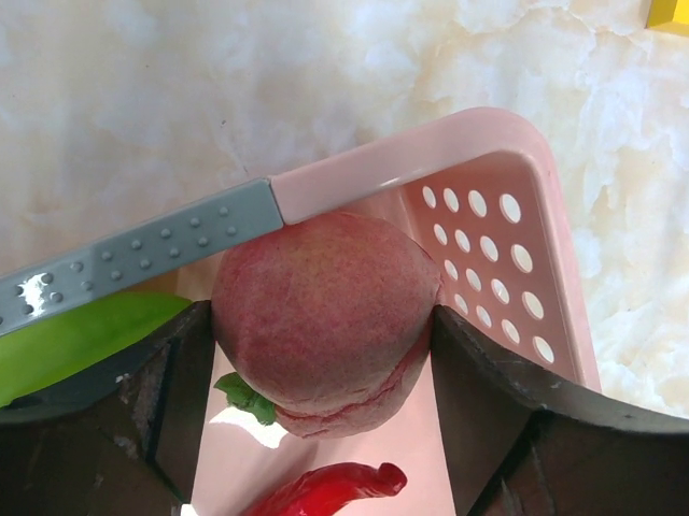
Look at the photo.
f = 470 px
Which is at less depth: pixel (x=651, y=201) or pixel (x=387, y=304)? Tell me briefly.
Out of pixel (x=651, y=201) and pixel (x=387, y=304), closest to the camera is pixel (x=387, y=304).
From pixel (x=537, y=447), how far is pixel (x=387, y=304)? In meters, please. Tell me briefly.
Measured point to point, pixel (x=537, y=447) and pixel (x=387, y=304) are 0.06 metres apart.
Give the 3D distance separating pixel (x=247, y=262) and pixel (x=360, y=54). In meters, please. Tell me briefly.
The distance separating pixel (x=247, y=262) and pixel (x=360, y=54) is roughly 0.10 metres.
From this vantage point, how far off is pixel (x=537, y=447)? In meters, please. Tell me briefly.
Pixel (x=537, y=447) has a depth from the camera of 0.07 metres.
